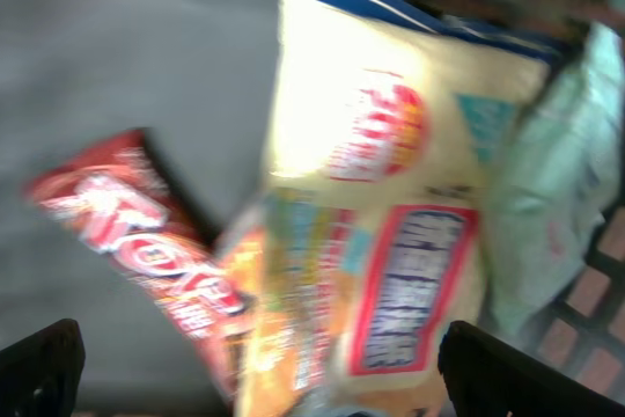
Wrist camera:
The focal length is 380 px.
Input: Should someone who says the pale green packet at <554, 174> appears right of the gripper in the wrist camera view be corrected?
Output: no
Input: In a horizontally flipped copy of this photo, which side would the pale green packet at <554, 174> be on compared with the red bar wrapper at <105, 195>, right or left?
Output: left
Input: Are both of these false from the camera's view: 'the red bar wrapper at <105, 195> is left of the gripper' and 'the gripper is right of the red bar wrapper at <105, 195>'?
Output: no
